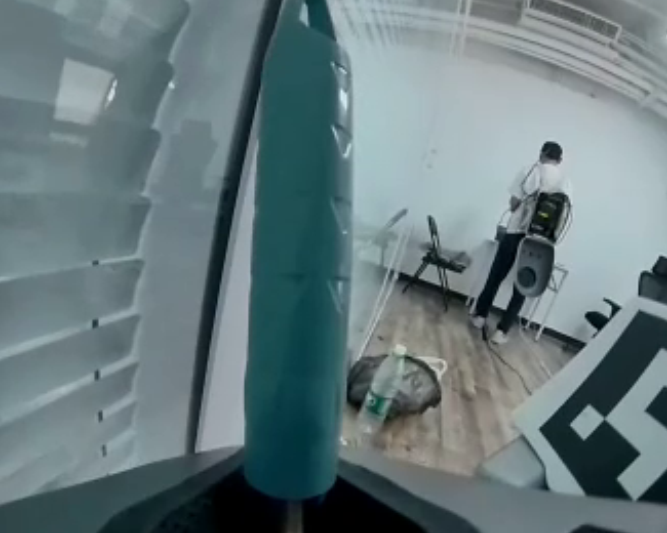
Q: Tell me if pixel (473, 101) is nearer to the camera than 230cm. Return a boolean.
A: false
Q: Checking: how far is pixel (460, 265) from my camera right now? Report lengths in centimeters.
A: roughly 294.3cm
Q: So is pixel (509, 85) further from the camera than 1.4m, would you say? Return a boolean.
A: true
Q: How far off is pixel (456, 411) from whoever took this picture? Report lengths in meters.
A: roughly 1.287m
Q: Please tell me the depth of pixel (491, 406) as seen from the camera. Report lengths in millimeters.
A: roughly 1410mm
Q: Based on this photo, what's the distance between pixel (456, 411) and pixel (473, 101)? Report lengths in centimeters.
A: roughly 321.3cm
